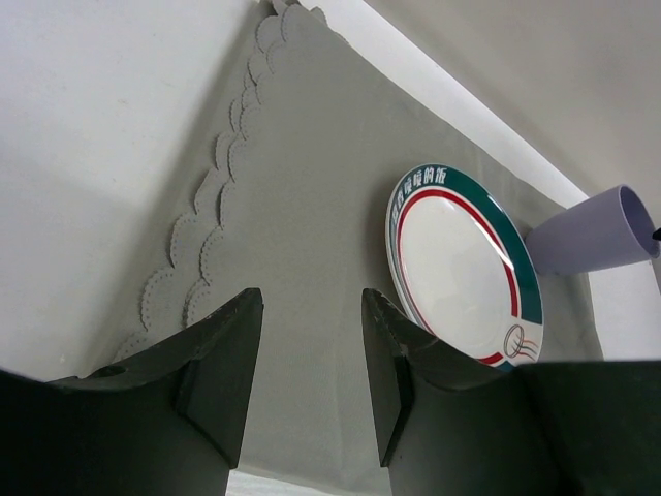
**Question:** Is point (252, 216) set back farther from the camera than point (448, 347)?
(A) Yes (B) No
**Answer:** A

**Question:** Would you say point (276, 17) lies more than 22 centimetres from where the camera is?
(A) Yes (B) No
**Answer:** A

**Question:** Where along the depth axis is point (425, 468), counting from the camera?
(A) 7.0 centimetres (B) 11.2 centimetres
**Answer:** A

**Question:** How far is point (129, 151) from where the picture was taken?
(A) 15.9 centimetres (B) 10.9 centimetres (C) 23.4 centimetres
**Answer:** C

